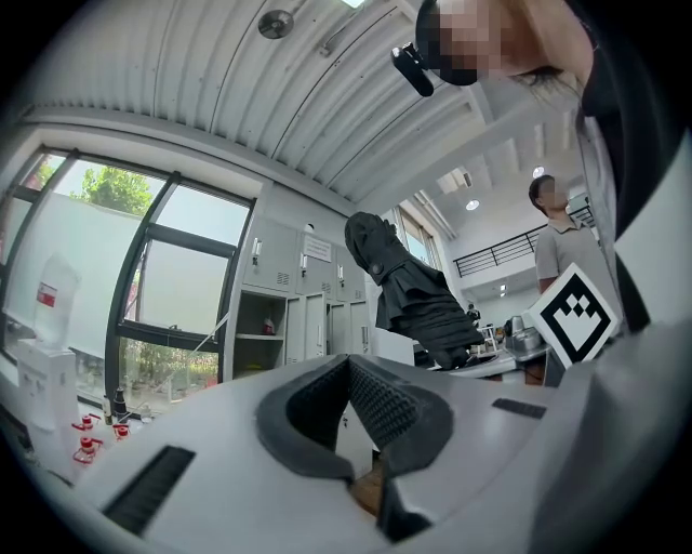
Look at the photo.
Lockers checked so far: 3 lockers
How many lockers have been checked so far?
3 lockers
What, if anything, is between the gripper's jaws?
Nothing is being held between the jaws, as there is just an empty gap.
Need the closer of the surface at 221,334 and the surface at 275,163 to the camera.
the surface at 221,334
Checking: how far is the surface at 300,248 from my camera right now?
99.8 cm
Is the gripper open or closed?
Partly open
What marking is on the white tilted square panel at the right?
It has a black diamond outline with a blocky, pixel-like black shape inside.
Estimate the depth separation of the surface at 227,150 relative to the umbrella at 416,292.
93.5 cm
